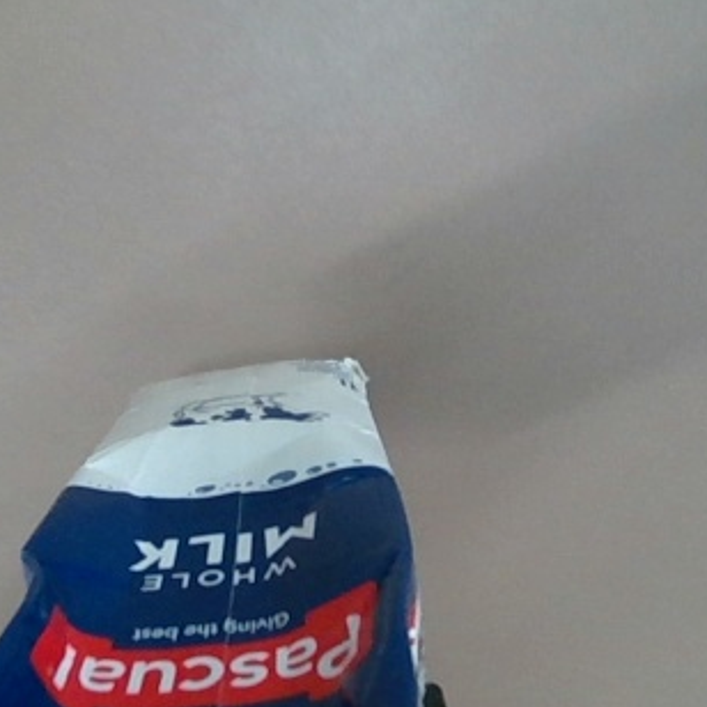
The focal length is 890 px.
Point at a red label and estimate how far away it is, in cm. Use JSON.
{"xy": [90, 676], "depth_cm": 12.8}
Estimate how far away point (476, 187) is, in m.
0.34
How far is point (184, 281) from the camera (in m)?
0.35
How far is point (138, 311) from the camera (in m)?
0.36
